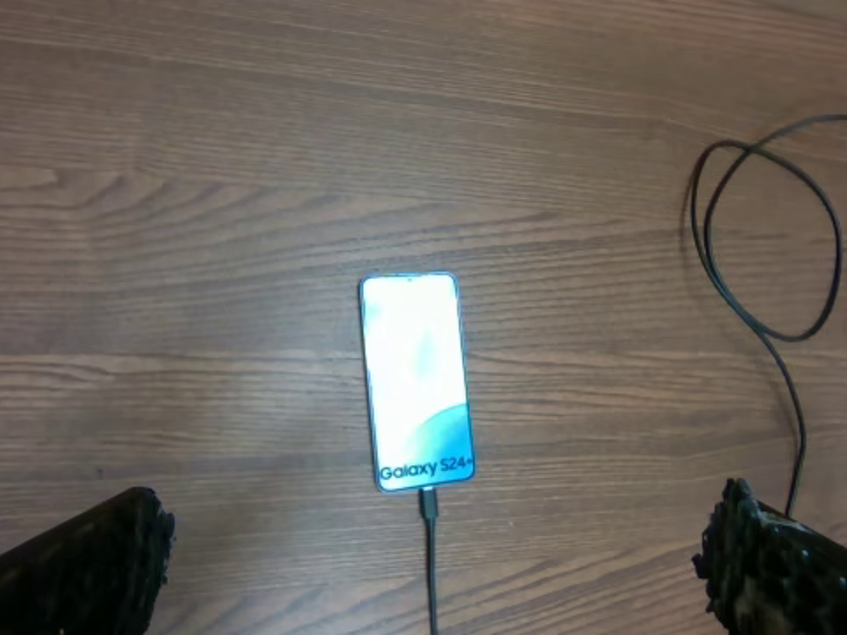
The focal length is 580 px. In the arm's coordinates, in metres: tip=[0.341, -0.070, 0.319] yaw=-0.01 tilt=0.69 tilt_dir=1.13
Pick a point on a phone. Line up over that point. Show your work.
Phone: pixel (412, 300)
Going straight down, the gripper lands at: (289, 437)
Error right in the image ≈ 0.083 m
Error up in the image ≈ 0.102 m
Image right, in the arm's axes = (cos(yaw), sin(yaw)) = (cos(-0.01), sin(-0.01)) = (1.000, -0.010)
Image up, in the arm's axes = (-sin(yaw), cos(yaw)) = (0.010, 1.000)
Move = error right × image right + error up × image up = 0.083 × (1.000, -0.010) + 0.102 × (0.010, 1.000) = (0.084, 0.101) m
Goal = tip + move = (0.341, -0.070) + (0.084, 0.101) = (0.425, 0.031) m
Distance to move = √(0.084² + 0.101²) = 0.131 m
Lined up before moving (within 0.02 m)? 0.131 ≥ 0.02, so no
